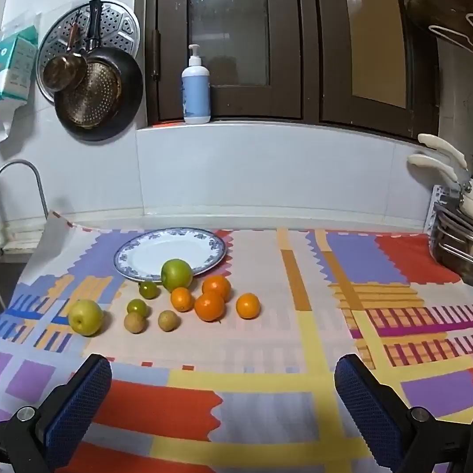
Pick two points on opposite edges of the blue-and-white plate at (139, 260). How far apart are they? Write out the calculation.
Actual size ≈ 22.0 cm
Edges: (113, 263), (225, 244)
Size in the image = √((225 - 113)² + (263 - 244)²) = 114 px
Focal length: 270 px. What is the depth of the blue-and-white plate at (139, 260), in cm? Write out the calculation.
Distance from the camera = focal length × actual size / size in the image = 270 × 22.0 / 114 = 52.1 cm
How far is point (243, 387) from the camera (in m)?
0.27
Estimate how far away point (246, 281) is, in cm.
45.1
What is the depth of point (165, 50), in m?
0.46
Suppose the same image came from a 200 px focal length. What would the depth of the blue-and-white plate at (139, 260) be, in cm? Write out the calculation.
Distance from the camera = focal length × actual size / size in the image = 200 × 22.0 / 114 = 38.6 cm
